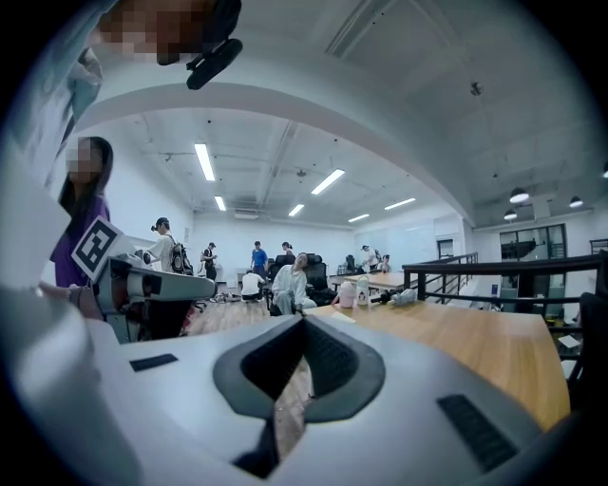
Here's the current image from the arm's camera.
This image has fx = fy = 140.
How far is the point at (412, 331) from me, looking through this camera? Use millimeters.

489mm.

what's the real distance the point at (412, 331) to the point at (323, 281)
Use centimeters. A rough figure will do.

201cm.

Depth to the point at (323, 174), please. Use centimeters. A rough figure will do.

398cm.

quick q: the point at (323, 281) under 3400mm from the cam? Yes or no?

Yes.

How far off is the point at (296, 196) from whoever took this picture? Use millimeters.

5293mm.

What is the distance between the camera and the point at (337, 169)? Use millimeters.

2613mm.

